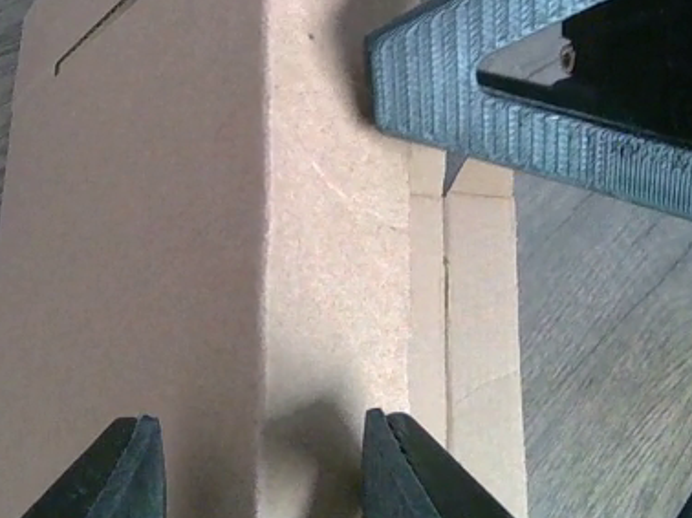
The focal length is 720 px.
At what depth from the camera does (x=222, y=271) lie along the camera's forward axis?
0.332 feet

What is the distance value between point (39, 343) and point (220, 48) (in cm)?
8.5

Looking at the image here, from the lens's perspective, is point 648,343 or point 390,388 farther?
point 648,343

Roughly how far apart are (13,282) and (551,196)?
0.764ft

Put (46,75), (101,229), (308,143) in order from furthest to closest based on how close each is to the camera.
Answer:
1. (46,75)
2. (101,229)
3. (308,143)

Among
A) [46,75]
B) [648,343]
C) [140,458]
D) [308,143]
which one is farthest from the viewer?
[648,343]

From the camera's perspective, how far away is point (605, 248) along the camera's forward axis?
340 mm

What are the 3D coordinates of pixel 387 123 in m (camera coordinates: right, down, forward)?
(0.006, -0.020, 0.105)

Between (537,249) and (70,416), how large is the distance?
227mm

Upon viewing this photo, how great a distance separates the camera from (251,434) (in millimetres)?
91

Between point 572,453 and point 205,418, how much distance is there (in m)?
0.24

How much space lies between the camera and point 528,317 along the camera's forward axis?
308 millimetres

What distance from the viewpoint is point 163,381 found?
11.0 cm

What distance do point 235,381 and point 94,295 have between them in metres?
0.05

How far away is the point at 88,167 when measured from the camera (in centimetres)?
14.5

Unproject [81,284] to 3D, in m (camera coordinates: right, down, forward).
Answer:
(-0.053, 0.005, 0.141)

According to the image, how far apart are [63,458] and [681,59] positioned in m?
0.14

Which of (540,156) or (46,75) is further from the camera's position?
(46,75)

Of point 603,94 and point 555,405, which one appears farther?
point 555,405

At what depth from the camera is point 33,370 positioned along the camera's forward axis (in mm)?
155

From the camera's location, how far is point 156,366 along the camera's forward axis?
112mm

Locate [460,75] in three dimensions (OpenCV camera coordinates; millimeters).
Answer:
(16, -25, 100)

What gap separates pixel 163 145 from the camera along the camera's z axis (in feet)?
0.39
